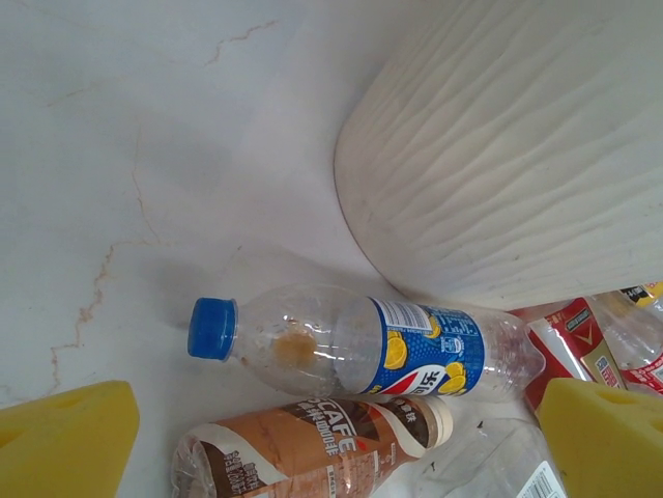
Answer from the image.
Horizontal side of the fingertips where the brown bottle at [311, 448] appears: left
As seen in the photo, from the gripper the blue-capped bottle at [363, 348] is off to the right.
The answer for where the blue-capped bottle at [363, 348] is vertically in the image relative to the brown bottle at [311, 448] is up.
